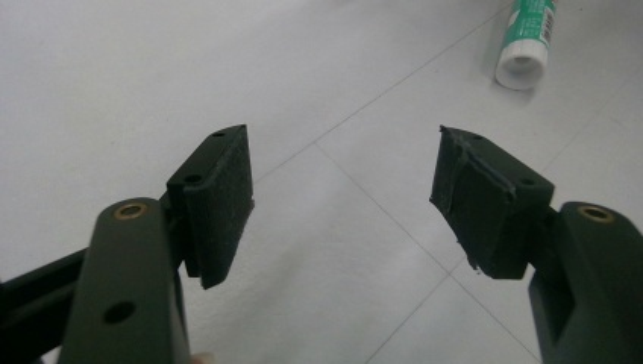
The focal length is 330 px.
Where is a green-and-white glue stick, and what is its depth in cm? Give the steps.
Location: (528, 35)
Edge pixels: (506, 37), (548, 48)
Span in pixels = √((548 − 506)² + (48 − 37)²) = 43 px
Actual span ≈ 2.4 cm
Depth = focal length × actual span ÷ span in pixels = 330 × 2.4 ÷ 43 = 18.4 cm
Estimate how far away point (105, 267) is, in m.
0.063
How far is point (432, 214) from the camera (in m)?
0.160
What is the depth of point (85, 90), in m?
0.189
